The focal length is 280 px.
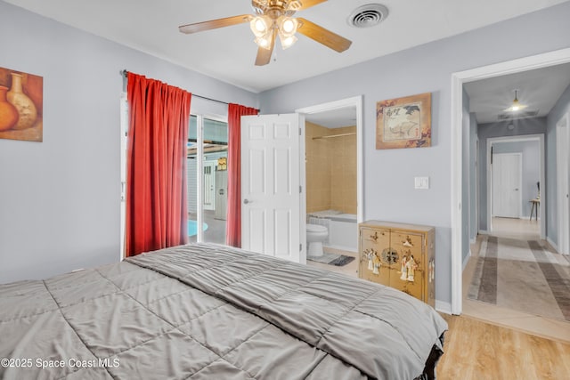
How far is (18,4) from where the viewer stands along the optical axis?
2.03m

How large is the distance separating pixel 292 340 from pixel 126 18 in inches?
103

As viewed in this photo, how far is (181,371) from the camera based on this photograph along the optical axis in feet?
2.52

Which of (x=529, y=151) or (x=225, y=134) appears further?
(x=529, y=151)

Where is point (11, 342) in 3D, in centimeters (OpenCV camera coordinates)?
(-88, 49, 89)

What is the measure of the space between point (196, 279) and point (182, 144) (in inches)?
77.3

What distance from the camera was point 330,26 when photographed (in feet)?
7.65

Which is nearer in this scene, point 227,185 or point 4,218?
point 4,218

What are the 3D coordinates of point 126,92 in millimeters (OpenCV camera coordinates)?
(-1506, -928, 2613)

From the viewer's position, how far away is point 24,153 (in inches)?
81.5

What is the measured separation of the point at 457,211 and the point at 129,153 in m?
3.08

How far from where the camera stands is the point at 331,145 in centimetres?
592

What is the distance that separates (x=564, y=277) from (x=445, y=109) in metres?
2.74

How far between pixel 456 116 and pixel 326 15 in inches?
57.8

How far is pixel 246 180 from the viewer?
11.9 ft

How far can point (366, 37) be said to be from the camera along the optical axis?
2533 mm

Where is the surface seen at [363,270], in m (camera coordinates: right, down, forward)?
(0.77, 0.79, 2.70)

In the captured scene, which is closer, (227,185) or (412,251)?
(412,251)

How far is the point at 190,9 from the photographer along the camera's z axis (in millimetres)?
2107

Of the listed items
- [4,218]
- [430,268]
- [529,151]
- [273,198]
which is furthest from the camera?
[529,151]

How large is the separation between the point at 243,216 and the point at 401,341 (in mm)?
2856

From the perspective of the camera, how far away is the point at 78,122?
2326mm

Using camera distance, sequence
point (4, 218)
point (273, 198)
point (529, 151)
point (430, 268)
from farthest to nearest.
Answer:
1. point (529, 151)
2. point (273, 198)
3. point (430, 268)
4. point (4, 218)
